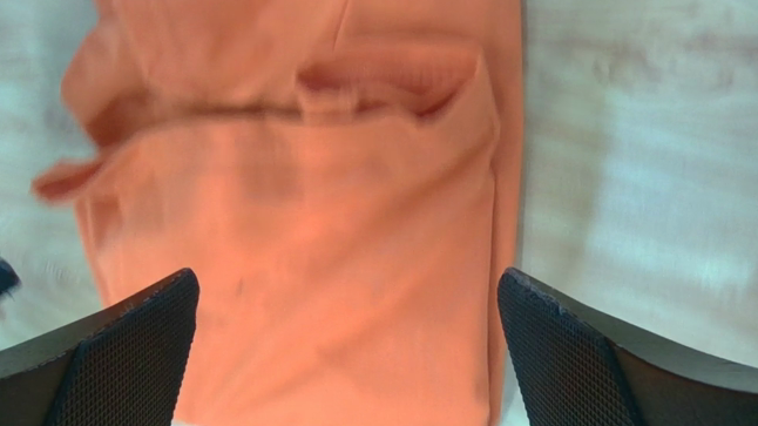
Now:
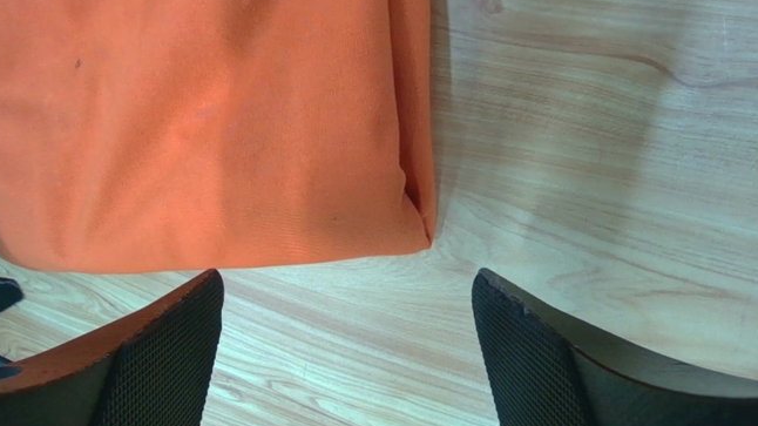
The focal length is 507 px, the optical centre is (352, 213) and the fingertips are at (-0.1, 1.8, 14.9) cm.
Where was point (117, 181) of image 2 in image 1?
[257, 373]
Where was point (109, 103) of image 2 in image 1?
[262, 316]
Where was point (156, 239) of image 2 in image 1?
[278, 416]
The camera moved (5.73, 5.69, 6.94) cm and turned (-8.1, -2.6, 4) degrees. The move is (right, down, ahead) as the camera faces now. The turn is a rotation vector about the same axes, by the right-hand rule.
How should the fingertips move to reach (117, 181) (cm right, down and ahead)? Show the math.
Match in image 1: (257, 373)
Lens distortion: small
Corrected for the turn = (257, 373) rotated by (8.1, 2.6, -4) degrees = (292, 301)
Shift in x = 292 - 117 = 175 px
Pixels from centre = 292 - 352 = -60 px
Depth = (focal length * move right - pixels from centre * move ahead) / shift = (507 * 5.73 - (-60) * 6.94) / 175 = (2905.11 - (-416.4)) / 175 = 3321.51 / 175 = 19.0 cm
Right of the camera = (x - centre x) * depth / focal length = (117 - 352) * 19.0 / 507 = -8.8 cm
Down from the camera = (y - centre y) * depth / focal length = (181 - 213) * 19.0 / 507 = -1.2 cm
From the fingertips = (right, down, depth) - fingertips = (-8.8, -1.2, 19.0) - (-0.1, 1.8, 14.9) = (-8.7, -3.0, 4.1) cm
Is that point where the fingertips would close? no
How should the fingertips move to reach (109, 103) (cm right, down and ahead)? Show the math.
Match in image 1: (262, 316)
Lens distortion: small
Corrected for the turn = (262, 316) rotated by (8.1, 2.6, -4) degrees = (292, 248)
Shift in x = 292 - 109 = 183 px
Pixels from centre = 292 - 352 = -60 px
Depth = (focal length * move right - pixels from centre * move ahead) / shift = (507 * 5.73 - (-60) * 6.94) / 183 = (2905.11 - (-416.4)) / 183 = 3321.51 / 183 = 18.2 cm
Right of the camera = (x - centre x) * depth / focal length = (109 - 352) * 18.2 / 507 = -8.7 cm
Down from the camera = (y - centre y) * depth / focal length = (103 - 213) * 18.2 / 507 = -3.9 cm
From the fingertips = (right, down, depth) - fingertips = (-8.7, -3.9, 18.2) - (-0.1, 1.8, 14.9) = (-8.6, -5.7, 3.3) cm
Is that point where the fingertips would close? no
